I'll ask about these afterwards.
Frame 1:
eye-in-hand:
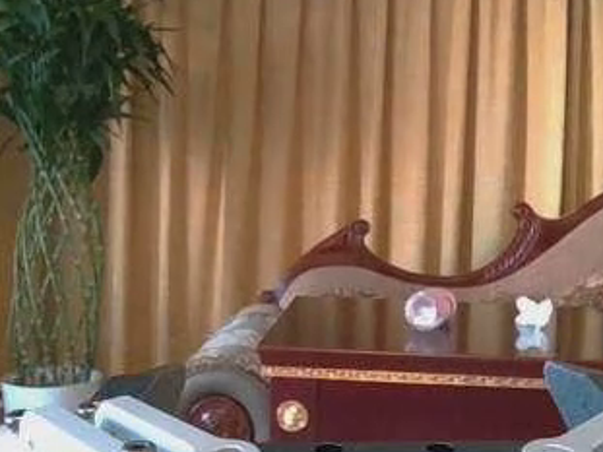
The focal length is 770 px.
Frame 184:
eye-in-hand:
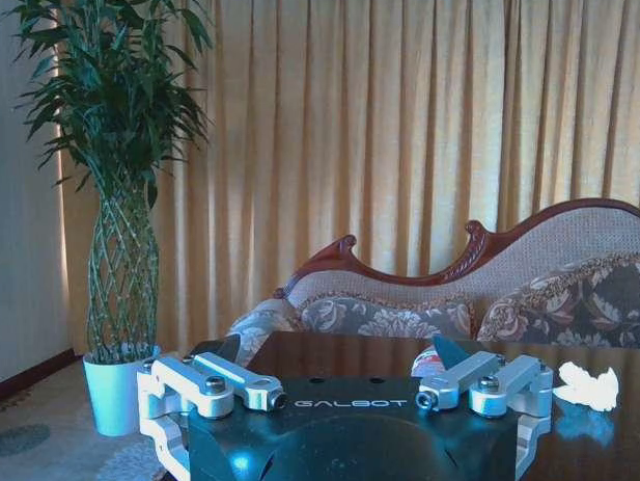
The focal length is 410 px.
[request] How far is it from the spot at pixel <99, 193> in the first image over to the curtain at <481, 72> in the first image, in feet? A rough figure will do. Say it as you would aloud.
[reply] Six feet
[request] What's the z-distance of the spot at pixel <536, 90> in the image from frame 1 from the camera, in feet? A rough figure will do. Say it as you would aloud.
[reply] Ten feet
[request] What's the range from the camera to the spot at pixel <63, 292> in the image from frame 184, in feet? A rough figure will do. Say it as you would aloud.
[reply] Eight feet
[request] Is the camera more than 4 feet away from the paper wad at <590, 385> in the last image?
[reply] No
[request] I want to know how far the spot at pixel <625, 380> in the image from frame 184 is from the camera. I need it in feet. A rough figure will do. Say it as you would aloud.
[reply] Two feet
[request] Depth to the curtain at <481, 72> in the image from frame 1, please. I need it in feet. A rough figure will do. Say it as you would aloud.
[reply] Ten feet
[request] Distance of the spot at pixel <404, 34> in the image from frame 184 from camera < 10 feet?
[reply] Yes
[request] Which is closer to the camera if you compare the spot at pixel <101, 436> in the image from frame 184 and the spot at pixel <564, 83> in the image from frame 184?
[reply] The spot at pixel <101, 436> in the image from frame 184
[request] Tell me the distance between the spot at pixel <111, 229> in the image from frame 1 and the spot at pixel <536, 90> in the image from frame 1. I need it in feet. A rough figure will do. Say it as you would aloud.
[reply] Six feet
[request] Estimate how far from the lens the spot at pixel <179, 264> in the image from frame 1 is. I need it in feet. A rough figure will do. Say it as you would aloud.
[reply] Eleven feet
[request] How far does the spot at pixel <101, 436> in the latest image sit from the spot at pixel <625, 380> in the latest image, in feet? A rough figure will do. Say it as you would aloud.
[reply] Seven feet
